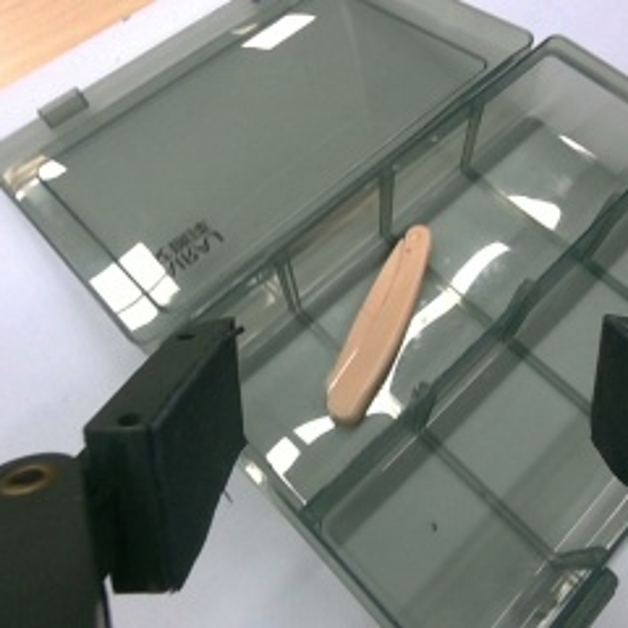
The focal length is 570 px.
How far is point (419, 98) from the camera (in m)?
0.264
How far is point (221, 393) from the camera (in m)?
0.088
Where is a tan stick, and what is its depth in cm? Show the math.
Pixel: (380, 325)
Endpoints: (360, 314), (405, 336)
Apparent span = √((405 − 360)² + (336 − 314)²) = 50 px
Actual span ≈ 1.8 cm
Distance = focal length × actual span ÷ apparent span = 570 × 1.8 ÷ 50 = 20.5 cm
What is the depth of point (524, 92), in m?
0.238
